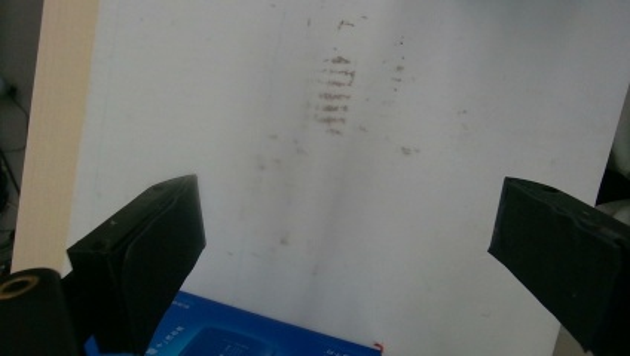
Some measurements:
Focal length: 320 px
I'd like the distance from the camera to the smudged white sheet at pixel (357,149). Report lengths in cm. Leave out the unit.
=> 29.9
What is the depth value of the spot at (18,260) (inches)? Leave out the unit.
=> 15.2
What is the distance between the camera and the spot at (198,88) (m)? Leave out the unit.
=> 0.322
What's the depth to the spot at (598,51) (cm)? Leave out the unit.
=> 26.4
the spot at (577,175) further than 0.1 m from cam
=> Yes.
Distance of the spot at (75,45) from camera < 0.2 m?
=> No.
